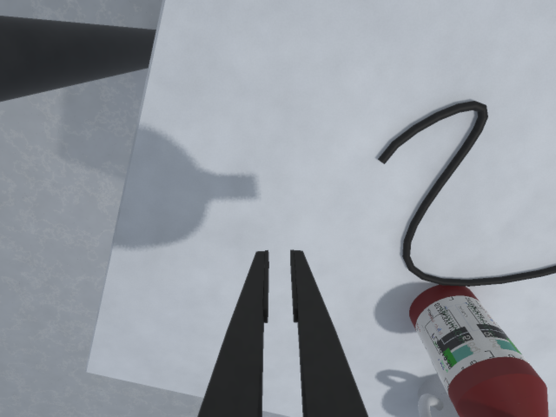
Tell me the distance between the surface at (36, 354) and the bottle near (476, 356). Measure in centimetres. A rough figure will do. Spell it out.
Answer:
two hundred two centimetres
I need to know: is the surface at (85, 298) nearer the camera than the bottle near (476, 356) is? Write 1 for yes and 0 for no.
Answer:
0
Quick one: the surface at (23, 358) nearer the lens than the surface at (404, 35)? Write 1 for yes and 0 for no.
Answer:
0
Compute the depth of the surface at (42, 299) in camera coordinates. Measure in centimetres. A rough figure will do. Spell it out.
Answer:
one hundred forty-one centimetres
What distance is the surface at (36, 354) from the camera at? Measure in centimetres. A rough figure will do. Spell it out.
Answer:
one hundred fifty-eight centimetres
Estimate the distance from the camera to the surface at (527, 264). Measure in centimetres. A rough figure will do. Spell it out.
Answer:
twenty-six centimetres
